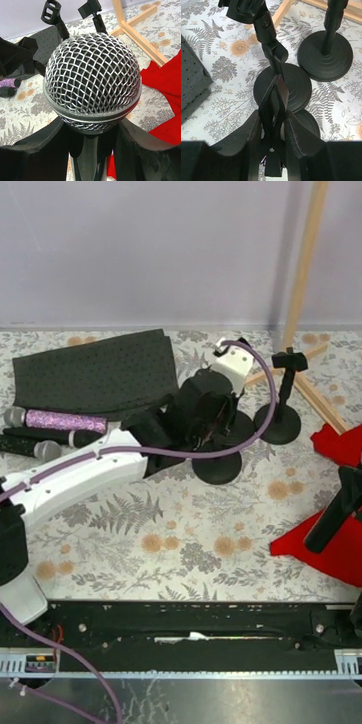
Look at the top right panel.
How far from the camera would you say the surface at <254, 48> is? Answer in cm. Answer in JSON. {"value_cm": 41.6}
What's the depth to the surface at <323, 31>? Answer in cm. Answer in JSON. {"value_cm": 38.3}
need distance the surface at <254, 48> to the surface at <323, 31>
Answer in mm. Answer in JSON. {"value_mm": 151}
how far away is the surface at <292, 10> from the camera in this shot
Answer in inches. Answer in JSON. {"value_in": 16.8}
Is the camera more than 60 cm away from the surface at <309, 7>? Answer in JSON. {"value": false}
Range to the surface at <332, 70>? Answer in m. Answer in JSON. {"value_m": 0.358}
